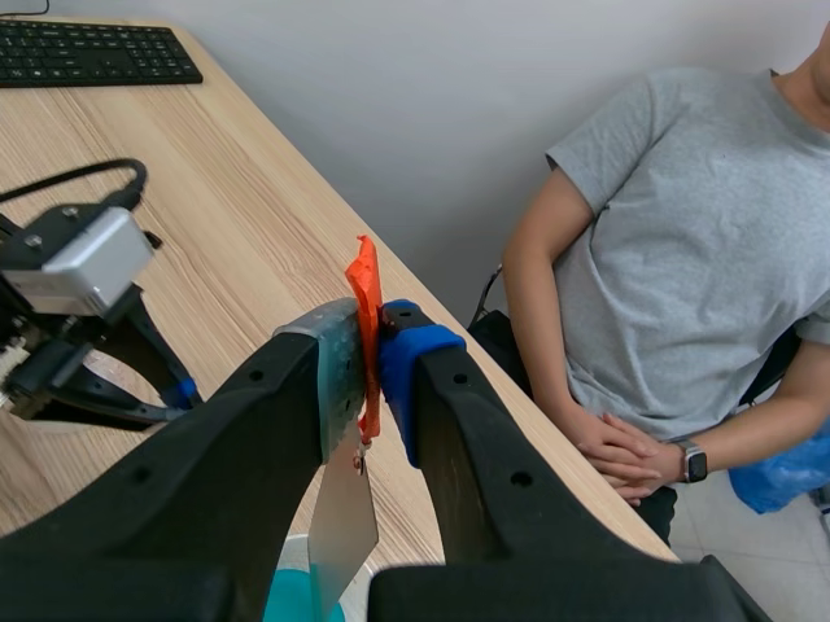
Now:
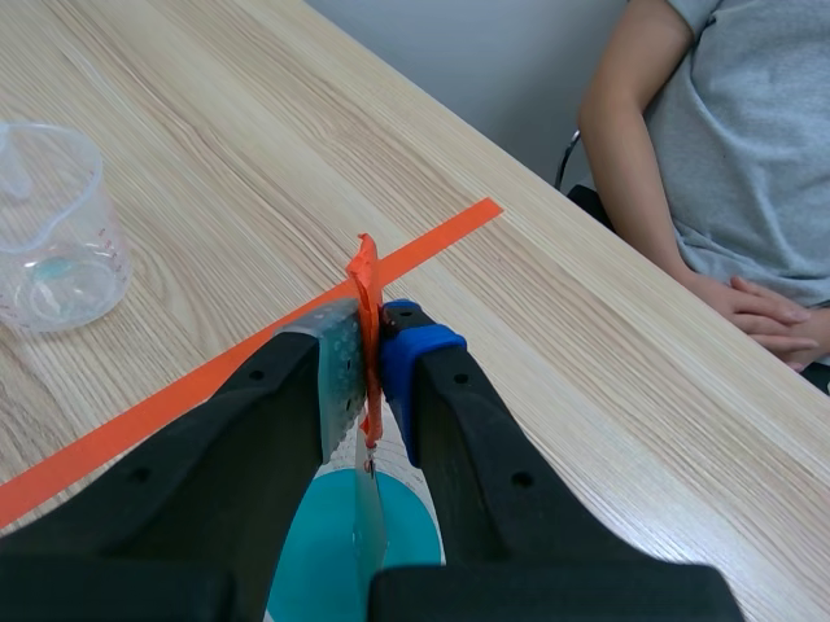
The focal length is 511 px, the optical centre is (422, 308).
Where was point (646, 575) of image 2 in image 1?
on the gripper
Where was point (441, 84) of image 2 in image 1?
[393, 202]
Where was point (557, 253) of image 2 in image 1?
hidden
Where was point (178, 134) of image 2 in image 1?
[172, 257]
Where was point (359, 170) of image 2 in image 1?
[318, 305]
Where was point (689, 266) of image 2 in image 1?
[573, 397]
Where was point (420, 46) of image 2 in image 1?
[380, 170]
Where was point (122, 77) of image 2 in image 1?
hidden
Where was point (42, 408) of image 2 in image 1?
[40, 498]
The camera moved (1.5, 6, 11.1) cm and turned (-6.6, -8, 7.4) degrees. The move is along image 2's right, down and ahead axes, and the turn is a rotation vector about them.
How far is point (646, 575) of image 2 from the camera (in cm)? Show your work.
In image 1: it moves with the camera, so can't triangulate
Estimated depth ≈ 4.5 cm
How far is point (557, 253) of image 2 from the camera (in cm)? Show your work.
In image 1: hidden, so can't triangulate
Estimated depth ≈ 40.9 cm
